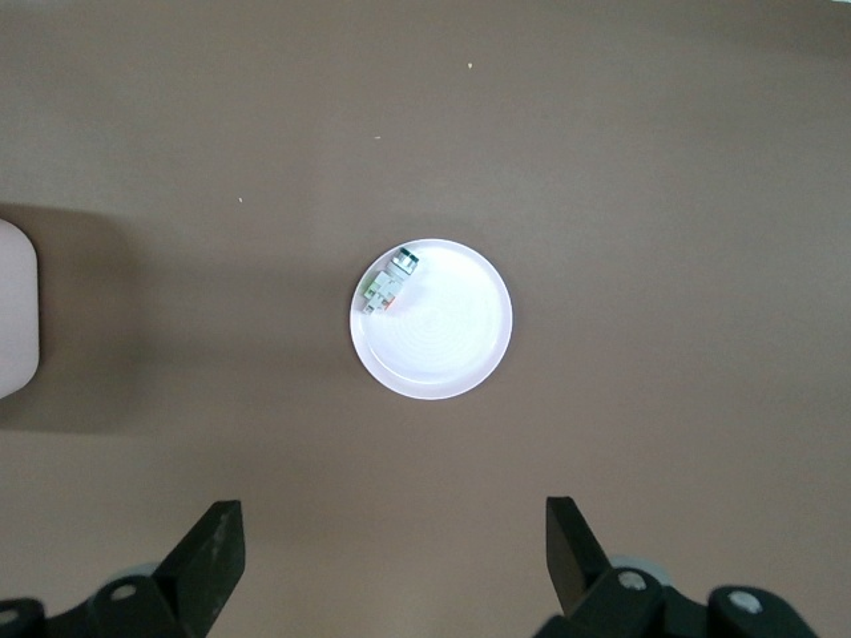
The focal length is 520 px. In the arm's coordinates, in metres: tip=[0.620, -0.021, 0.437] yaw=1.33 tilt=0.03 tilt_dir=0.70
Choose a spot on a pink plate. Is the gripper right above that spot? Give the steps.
Pink plate: pixel (446, 338)
Going straight down, the gripper lands at: (405, 322)
Error right in the picture ≈ 0.046 m
Error up in the picture ≈ -0.020 m
Picture right, in the arm's axes = (cos(yaw), sin(yaw)) = (cos(1.33), sin(1.33)) = (0.238, 0.971)
Picture up, in the arm's axes = (-sin(yaw), cos(yaw)) = (-0.971, 0.238)
Move = error right × picture right + error up × picture up = 0.046 × (0.238, 0.971) + (-0.020) × (-0.971, 0.238) = (0.030, 0.040) m
New position = tip + move = (0.620, -0.021) + (0.030, 0.040) = (0.650, 0.019) m
Length of the move = √(0.030² + 0.040²) = 0.050 m
Lined up (within 0.02 m)? 0.050 ≥ 0.02, so no
